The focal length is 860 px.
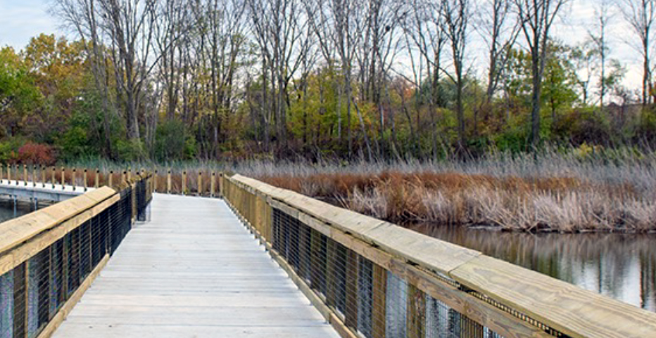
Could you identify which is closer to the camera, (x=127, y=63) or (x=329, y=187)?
(x=329, y=187)

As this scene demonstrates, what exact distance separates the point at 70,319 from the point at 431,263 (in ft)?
12.2

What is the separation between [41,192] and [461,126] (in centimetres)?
2029

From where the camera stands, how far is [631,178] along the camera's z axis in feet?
73.5

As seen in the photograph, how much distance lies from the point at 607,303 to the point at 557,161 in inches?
919

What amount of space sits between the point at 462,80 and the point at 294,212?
37130 mm

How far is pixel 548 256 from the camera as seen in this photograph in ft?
53.0

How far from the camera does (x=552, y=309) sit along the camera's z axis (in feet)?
8.65

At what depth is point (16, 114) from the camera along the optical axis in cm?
5475

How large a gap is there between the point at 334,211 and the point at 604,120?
36243mm

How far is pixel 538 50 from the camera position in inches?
1589

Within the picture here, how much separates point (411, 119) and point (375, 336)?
39.7 meters

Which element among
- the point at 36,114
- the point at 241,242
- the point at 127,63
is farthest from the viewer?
the point at 36,114

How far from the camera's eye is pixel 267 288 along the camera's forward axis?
8407 mm

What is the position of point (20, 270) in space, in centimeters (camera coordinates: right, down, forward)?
(-176, 58, 483)

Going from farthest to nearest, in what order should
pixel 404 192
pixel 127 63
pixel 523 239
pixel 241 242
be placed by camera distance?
pixel 127 63
pixel 404 192
pixel 523 239
pixel 241 242

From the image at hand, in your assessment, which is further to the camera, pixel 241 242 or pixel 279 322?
pixel 241 242

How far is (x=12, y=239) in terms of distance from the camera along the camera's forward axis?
14.5 feet

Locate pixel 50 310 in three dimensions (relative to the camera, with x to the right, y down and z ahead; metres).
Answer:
(-1.96, 1.00, 5.99)

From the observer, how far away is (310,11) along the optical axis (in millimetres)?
44003

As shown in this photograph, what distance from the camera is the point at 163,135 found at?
44340 millimetres

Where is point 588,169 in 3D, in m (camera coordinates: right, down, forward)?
(6.97, 0.01, 23.75)

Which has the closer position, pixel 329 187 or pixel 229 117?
pixel 329 187
